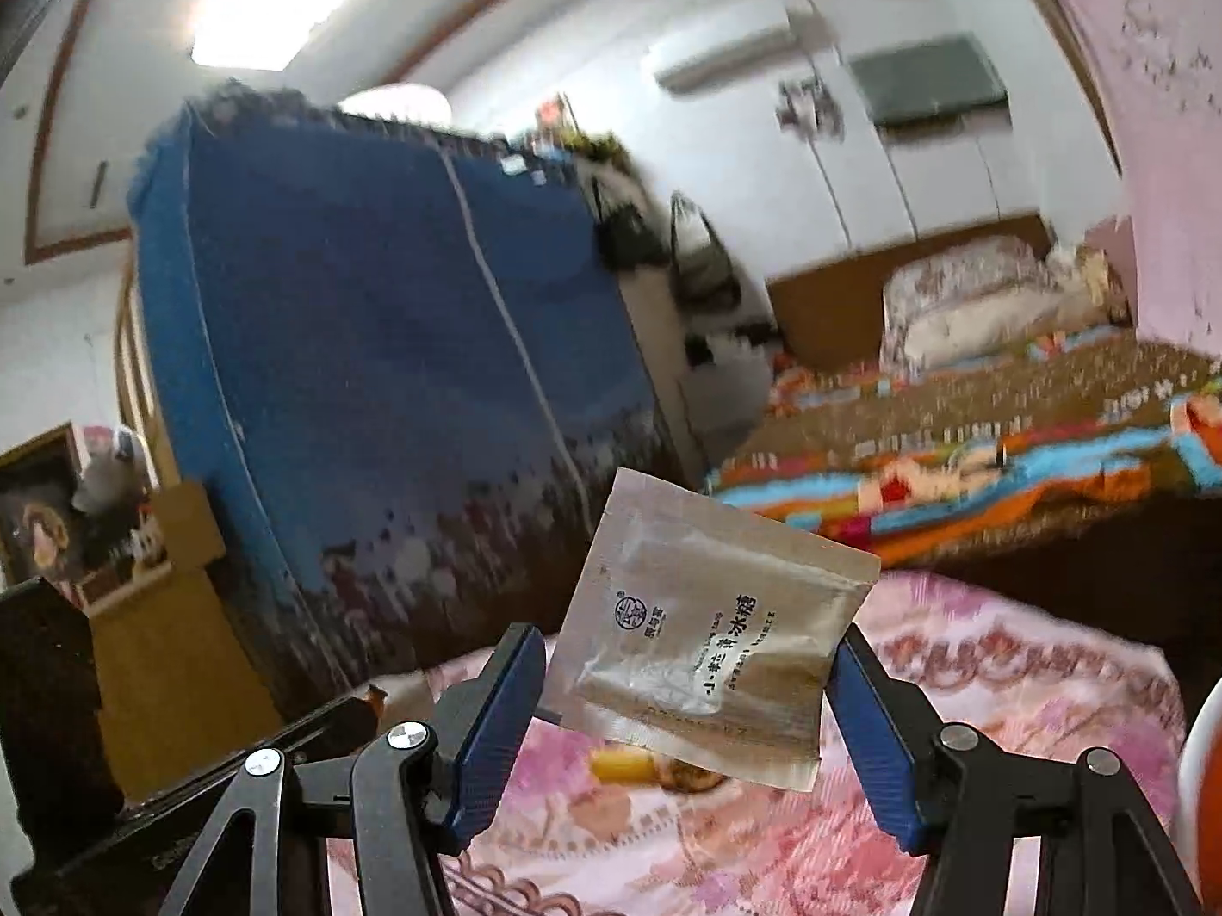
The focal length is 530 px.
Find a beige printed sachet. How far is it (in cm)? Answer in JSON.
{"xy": [712, 639], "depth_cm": 11.1}
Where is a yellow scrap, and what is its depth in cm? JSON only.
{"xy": [626, 768], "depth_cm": 22.3}
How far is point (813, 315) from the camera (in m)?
2.334
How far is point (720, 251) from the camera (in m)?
2.428
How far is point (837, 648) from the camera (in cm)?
10.8
